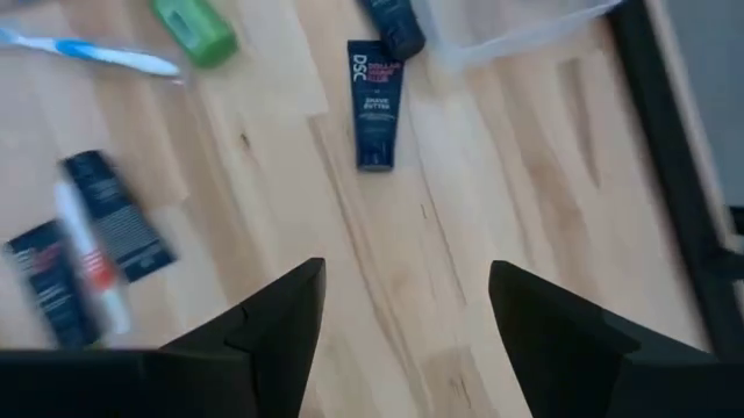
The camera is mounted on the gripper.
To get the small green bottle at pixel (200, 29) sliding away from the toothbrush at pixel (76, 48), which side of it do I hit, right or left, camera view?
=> left
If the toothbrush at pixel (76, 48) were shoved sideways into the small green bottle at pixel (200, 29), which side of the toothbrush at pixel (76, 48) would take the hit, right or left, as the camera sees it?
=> right
